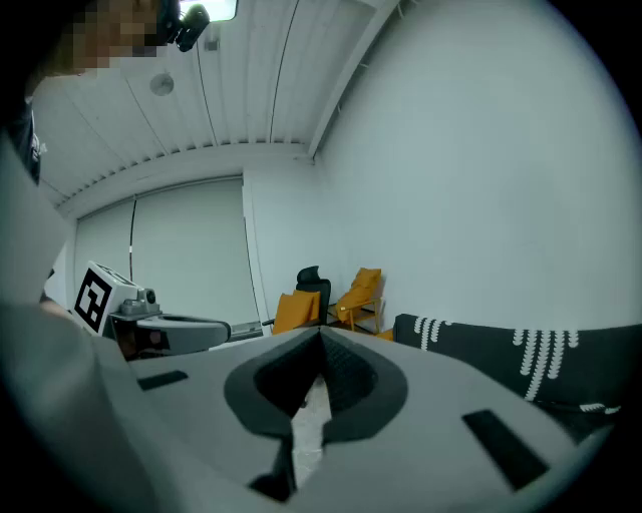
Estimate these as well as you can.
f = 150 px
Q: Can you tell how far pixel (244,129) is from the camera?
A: Roughly 1459 millimeters from the viewpoint.
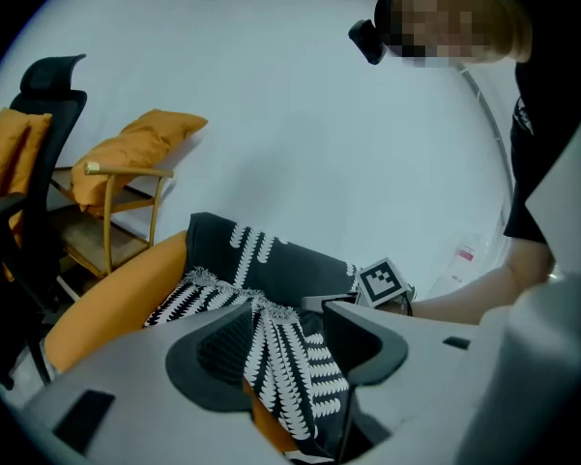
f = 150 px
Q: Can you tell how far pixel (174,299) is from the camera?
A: Roughly 413 millimeters from the viewpoint.
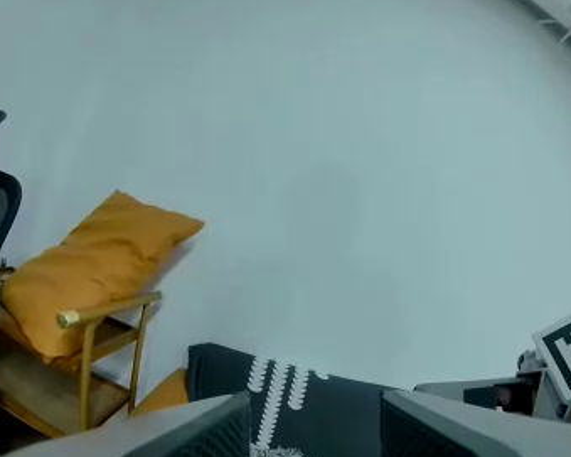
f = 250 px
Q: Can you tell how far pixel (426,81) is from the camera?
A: Roughly 838 millimeters from the viewpoint.
